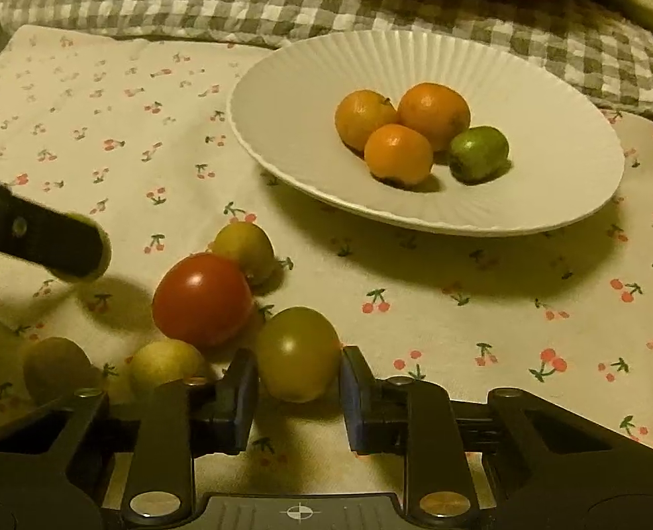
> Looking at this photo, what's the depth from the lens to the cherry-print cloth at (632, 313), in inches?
7.8
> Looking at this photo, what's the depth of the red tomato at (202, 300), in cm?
17.0
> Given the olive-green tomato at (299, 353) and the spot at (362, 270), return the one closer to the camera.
olive-green tomato at (299, 353)
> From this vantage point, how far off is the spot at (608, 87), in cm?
31.1
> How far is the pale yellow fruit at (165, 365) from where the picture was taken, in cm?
15.8
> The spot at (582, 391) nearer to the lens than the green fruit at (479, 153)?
yep
